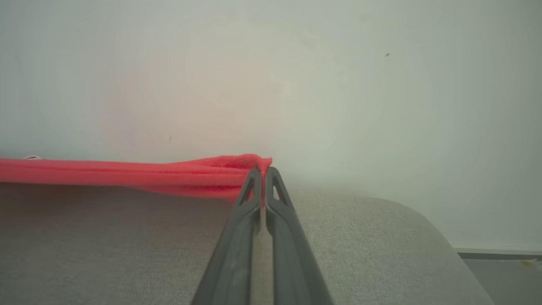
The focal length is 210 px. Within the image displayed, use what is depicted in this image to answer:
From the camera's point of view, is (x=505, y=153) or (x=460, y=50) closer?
(x=460, y=50)

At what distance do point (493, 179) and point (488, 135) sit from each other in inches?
4.81

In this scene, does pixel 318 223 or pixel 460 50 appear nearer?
pixel 318 223

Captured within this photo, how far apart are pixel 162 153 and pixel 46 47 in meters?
0.28

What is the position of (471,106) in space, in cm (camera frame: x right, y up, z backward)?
(36.9, 11.4, -37.0)

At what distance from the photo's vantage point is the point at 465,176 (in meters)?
0.44

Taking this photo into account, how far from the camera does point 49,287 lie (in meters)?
0.17

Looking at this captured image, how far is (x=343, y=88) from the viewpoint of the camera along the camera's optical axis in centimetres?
37.1

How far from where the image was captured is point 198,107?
0.40 metres

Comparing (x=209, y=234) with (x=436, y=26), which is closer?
(x=209, y=234)

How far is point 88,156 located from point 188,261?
1.468 feet

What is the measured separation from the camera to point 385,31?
321 mm

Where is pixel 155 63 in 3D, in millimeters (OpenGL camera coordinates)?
(-210, 188, -366)

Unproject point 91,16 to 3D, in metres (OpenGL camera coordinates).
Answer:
(-0.306, 0.257, -0.330)

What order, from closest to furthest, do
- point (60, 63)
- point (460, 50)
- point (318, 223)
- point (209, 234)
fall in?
point (209, 234)
point (318, 223)
point (460, 50)
point (60, 63)

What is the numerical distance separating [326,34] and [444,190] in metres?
0.43

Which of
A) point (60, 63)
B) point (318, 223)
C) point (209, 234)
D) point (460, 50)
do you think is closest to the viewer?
point (209, 234)

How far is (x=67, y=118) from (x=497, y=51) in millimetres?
821

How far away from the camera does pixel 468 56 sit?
0.33 metres

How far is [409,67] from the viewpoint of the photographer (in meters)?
0.35

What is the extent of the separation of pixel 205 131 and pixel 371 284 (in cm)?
37.8

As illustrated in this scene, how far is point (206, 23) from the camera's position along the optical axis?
0.33m

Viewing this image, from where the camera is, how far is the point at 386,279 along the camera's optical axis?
225 millimetres
